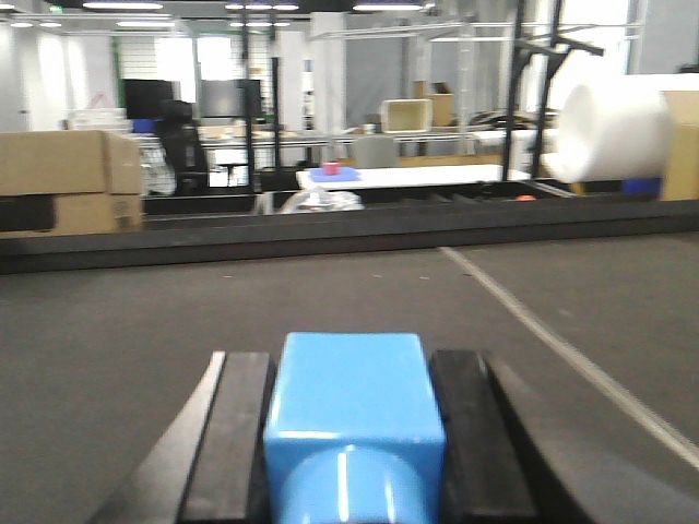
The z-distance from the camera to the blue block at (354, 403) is 9 cm.
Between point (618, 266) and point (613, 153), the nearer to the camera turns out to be point (618, 266).
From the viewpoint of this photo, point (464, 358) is 11 cm away.
